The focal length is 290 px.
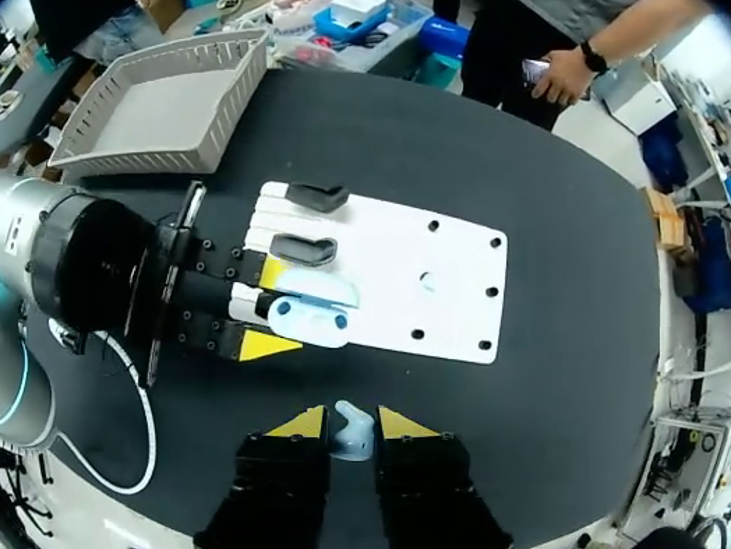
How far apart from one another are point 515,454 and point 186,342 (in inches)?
15.07

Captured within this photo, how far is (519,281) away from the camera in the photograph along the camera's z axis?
0.33 m

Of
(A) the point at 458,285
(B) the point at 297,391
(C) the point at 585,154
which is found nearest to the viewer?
(B) the point at 297,391

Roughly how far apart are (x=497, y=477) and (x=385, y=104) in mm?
526

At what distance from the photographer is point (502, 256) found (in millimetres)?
328

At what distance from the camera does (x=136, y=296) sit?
0.454 feet

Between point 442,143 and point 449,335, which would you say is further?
point 442,143

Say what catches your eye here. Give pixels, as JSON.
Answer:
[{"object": "small light blue earbud", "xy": [350, 436]}]

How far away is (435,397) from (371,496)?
0.462 ft

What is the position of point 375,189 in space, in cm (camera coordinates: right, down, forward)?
(1.3, -10.1, 34.0)

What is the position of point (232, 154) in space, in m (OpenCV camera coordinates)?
(-0.171, -0.161, 0.335)

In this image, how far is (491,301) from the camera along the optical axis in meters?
0.32

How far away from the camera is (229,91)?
0.895ft

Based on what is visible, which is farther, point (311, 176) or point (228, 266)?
point (311, 176)

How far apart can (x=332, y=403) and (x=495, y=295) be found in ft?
0.71

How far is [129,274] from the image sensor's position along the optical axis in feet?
0.44

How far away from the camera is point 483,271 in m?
0.32

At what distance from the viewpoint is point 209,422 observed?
266 mm
